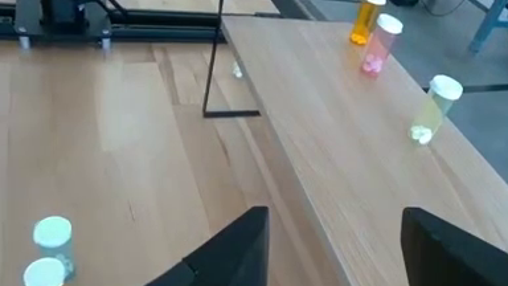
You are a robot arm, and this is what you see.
Query: Suppose the gripper grabbed at its current spot and missed the white cap @ x=45, y=272; from the camera's view, was the miss to the left or right of the white cap @ x=45, y=272?
Result: right
Query: Which of the pale yellow bottle @ x=445, y=93 or the white cap @ x=45, y=272 has the larger y coordinate if y increases upward in the image?
Result: the pale yellow bottle
Query: Someone meant to say 'the left one' of the pale yellow bottle @ x=445, y=93 and the white cap @ x=45, y=272, as the camera sees them, but said 'the right one' by mistake. Which did they intend, the pale yellow bottle @ x=445, y=93 or the white cap @ x=45, y=272?
Result: the white cap
